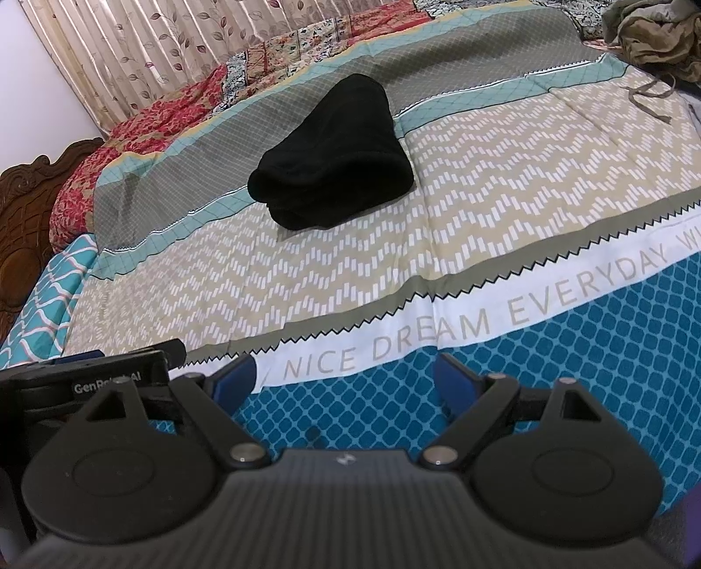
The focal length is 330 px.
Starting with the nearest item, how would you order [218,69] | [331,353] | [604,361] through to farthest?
[604,361]
[331,353]
[218,69]

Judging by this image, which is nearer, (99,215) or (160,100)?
(99,215)

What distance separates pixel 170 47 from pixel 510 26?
1262 millimetres

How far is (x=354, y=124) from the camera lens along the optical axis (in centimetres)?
27.6

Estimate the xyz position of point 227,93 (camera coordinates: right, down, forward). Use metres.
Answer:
(-0.408, -0.631, 0.885)

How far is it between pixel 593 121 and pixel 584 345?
32.5 cm

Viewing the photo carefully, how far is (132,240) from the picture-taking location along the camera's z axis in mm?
665

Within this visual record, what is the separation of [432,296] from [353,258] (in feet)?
0.288

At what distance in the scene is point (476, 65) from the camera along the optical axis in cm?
50.9

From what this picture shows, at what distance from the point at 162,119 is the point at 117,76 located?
1.714 ft

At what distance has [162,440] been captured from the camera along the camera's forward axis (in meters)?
0.054

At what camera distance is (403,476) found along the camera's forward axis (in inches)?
1.95

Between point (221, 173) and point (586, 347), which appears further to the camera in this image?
point (221, 173)

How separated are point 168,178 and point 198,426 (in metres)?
0.826

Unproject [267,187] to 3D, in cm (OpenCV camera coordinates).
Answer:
(-8.0, -9.2, 29.1)

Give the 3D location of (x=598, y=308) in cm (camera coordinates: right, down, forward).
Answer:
(16.8, 1.6, 17.7)

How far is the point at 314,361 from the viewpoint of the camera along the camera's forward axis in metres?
0.235

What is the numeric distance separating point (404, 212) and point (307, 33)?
3.694ft

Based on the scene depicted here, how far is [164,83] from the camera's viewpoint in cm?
104.0

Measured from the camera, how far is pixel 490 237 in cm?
25.2

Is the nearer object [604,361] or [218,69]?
[604,361]

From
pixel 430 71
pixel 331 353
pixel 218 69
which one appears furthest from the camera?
pixel 218 69

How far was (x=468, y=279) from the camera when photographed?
0.236 m
